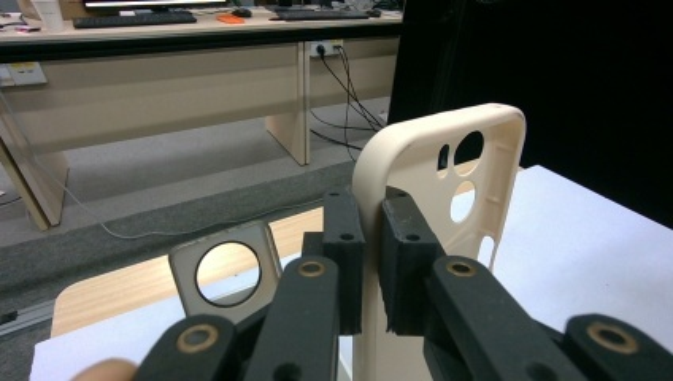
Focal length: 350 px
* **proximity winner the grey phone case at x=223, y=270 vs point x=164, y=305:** Point x=164, y=305.
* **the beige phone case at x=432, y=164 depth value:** 0.152 metres.
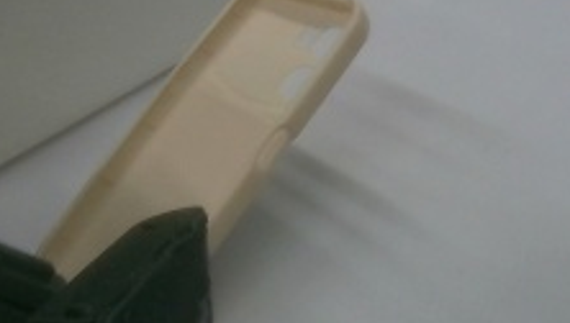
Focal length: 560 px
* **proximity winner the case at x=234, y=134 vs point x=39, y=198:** The case at x=234, y=134.
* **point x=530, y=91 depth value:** 0.299 metres.
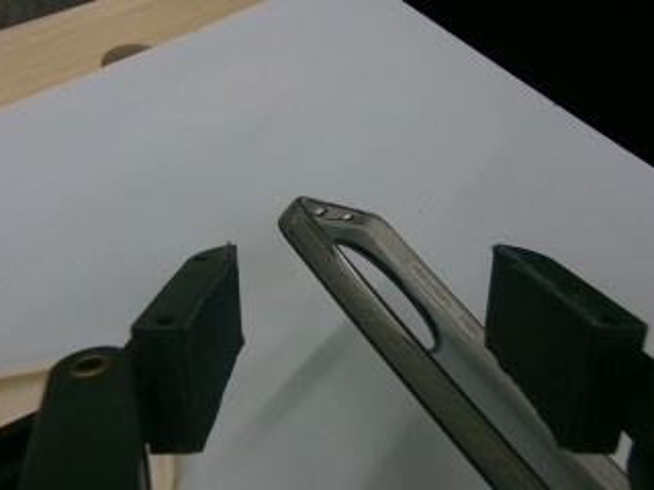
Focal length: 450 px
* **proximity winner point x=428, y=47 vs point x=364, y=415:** Point x=364, y=415.
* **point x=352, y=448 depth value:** 0.216 metres.
